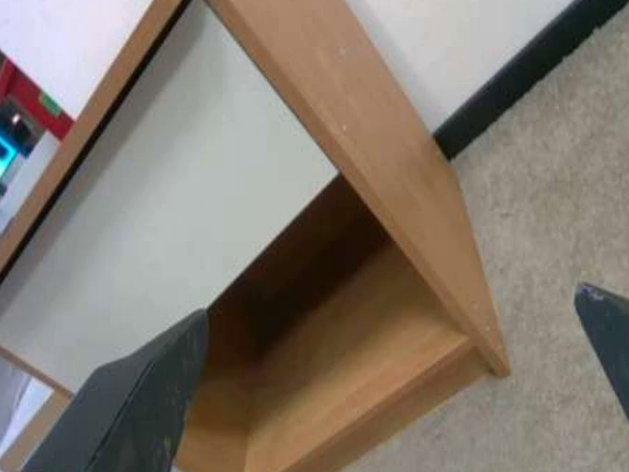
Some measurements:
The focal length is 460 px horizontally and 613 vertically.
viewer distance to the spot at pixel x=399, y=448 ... 571 millimetres.
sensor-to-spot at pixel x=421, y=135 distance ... 678 millimetres.
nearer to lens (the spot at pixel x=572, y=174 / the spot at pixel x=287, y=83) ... The spot at pixel x=287, y=83.
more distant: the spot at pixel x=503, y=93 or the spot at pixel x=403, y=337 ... The spot at pixel x=503, y=93.
